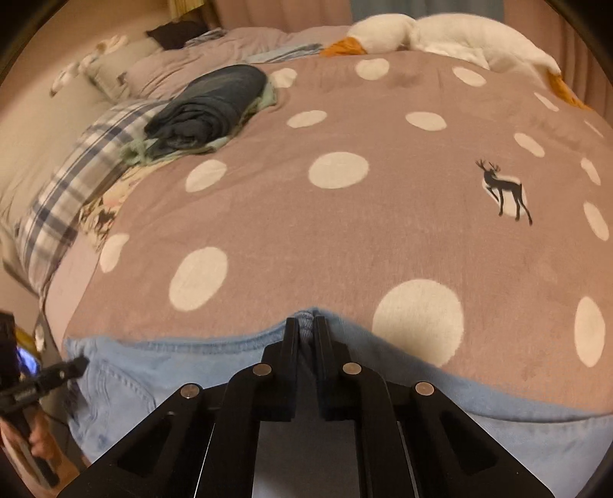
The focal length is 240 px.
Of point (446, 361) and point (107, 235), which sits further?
point (107, 235)

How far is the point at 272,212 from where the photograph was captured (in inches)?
9.35

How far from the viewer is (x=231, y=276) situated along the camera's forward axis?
8.05 inches

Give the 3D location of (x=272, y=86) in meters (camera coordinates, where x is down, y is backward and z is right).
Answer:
(-0.377, -0.401, -0.072)

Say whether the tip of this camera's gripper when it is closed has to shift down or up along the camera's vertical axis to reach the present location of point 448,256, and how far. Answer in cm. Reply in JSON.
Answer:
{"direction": "up", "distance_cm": 4.2}

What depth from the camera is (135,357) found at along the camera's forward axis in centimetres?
16.3

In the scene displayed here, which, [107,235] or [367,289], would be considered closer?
[367,289]

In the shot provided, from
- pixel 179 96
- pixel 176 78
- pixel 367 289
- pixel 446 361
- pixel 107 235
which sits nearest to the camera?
pixel 446 361

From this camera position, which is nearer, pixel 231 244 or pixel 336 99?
pixel 231 244

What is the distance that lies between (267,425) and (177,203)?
302 millimetres

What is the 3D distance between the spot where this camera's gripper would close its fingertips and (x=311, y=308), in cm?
4.2

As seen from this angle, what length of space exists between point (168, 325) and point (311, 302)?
137 mm

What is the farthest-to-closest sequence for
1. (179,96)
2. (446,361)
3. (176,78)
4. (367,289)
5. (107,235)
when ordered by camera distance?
(176,78)
(179,96)
(107,235)
(367,289)
(446,361)

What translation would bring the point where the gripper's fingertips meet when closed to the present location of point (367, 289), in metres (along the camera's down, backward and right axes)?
(-0.017, -0.041, 0.044)

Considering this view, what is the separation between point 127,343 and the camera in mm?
183

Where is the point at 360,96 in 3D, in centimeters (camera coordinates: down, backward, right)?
(-30.9, -35.2, 10.1)

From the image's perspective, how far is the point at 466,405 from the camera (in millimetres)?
102

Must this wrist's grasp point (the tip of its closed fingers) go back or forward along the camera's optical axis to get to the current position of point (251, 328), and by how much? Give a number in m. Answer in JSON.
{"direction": "forward", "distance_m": 0.043}

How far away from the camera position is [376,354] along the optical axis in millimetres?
134

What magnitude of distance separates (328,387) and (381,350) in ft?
0.252

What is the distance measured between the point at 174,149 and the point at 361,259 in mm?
428

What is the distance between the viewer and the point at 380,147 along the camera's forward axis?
0.869 ft

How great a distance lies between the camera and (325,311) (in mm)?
165

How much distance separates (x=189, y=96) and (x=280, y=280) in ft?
1.329

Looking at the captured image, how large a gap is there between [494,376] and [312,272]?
164 mm

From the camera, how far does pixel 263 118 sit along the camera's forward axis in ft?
1.291

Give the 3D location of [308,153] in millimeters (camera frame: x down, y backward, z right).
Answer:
(-142, -286, 4)
